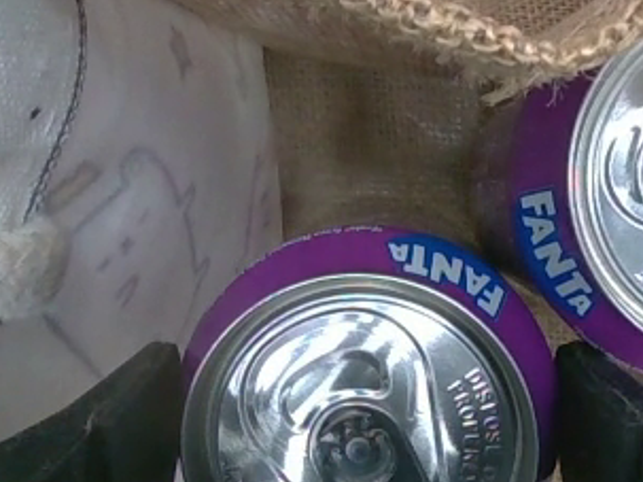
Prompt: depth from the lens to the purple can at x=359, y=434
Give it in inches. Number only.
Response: 4.8

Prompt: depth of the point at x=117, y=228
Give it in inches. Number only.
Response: 5.3

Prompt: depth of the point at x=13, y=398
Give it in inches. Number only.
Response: 4.6

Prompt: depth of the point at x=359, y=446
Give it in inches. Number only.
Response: 4.8

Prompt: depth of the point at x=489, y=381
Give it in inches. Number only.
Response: 4.7

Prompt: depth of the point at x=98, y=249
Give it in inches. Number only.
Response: 5.1

